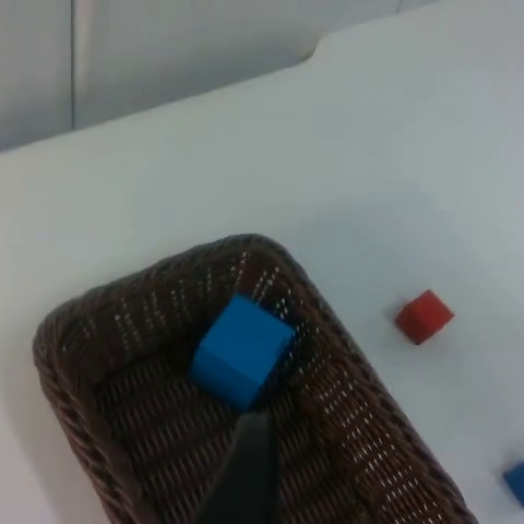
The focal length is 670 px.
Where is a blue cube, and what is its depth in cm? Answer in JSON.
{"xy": [242, 350], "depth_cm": 43.3}
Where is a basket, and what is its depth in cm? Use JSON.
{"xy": [86, 328], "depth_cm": 42.3}
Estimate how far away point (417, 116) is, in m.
0.687
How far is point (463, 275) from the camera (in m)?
0.590
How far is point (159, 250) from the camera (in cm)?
54.7
